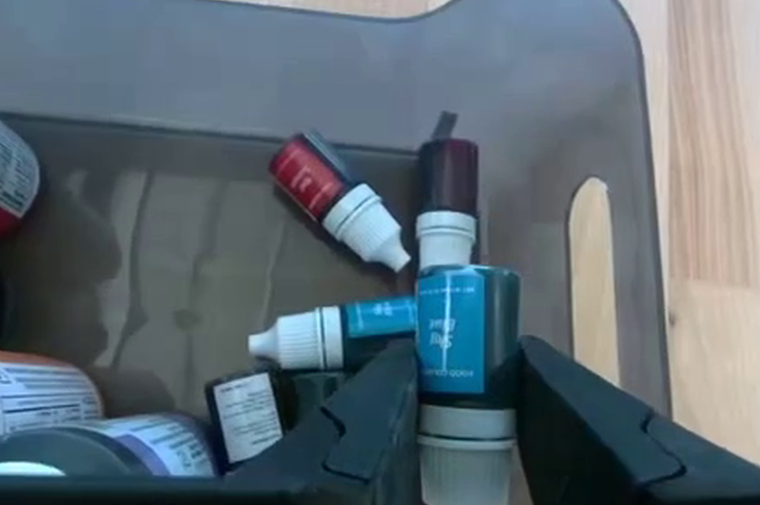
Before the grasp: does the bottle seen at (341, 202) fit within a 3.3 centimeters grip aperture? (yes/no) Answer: Yes.
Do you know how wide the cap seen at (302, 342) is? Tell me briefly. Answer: Roughly 1.5 centimeters.
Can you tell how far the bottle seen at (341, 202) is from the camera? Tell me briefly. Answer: About 16.9 centimeters from the camera.
